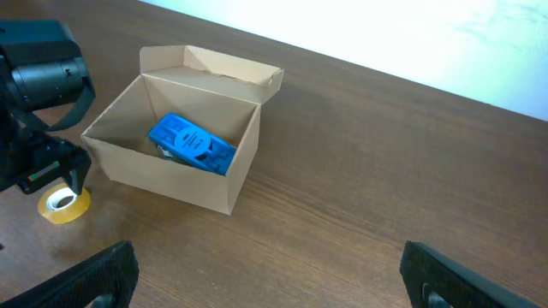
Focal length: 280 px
**Question:** Would the yellow tape roll survive a crop that discards everything to the right of the gripper?
**Answer:** yes

**Question:** Turning the picture 90 degrees anticlockwise into portrait, which half would hold the yellow tape roll, the bottom or top?
**Answer:** bottom

